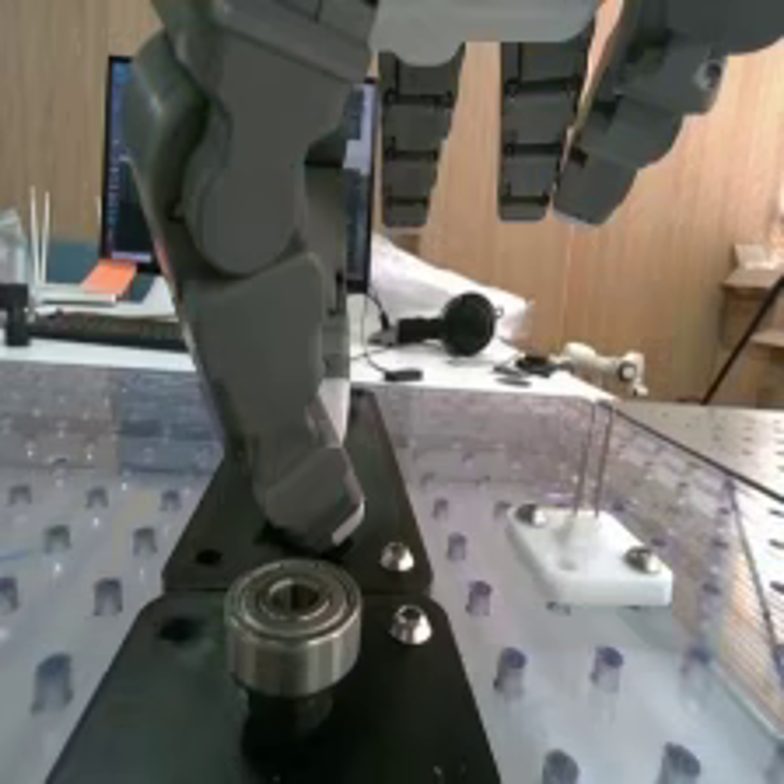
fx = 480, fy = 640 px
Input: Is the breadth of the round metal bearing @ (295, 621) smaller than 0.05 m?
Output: yes
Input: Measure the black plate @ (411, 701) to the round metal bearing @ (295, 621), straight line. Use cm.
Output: 2.6 cm
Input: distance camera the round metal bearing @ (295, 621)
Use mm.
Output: 79 mm
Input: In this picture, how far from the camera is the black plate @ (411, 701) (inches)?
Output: 3.5 in
